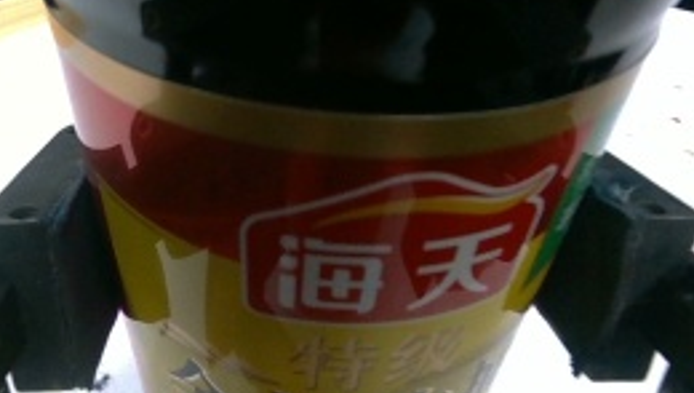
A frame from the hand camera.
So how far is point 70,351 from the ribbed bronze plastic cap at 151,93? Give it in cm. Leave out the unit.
not in view

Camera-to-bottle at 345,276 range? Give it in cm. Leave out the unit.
6.4

